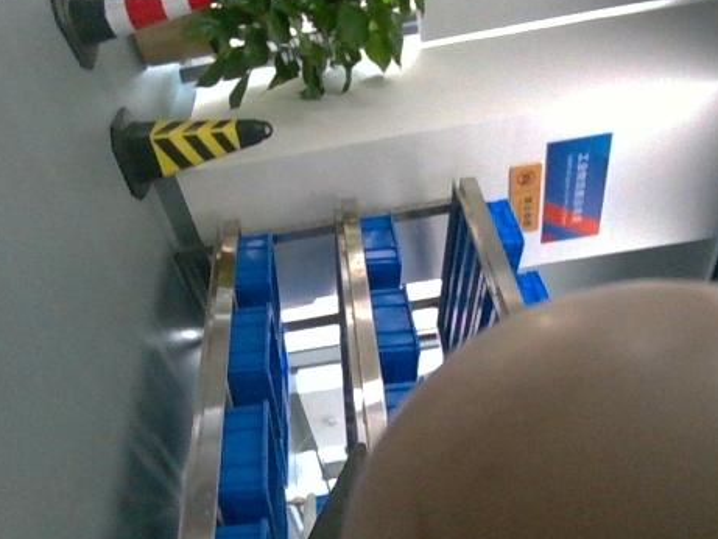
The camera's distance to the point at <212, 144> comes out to 107.5 inches.
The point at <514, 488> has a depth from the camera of 2.7 inches.
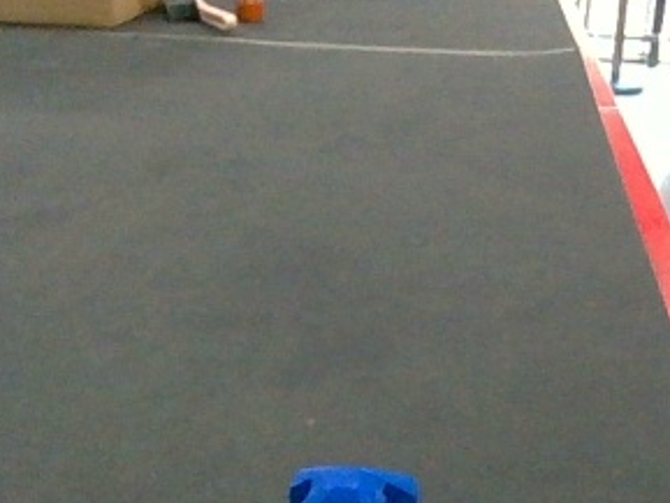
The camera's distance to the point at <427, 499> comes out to 17.3 inches.
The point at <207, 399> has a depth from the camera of 21.0 inches.
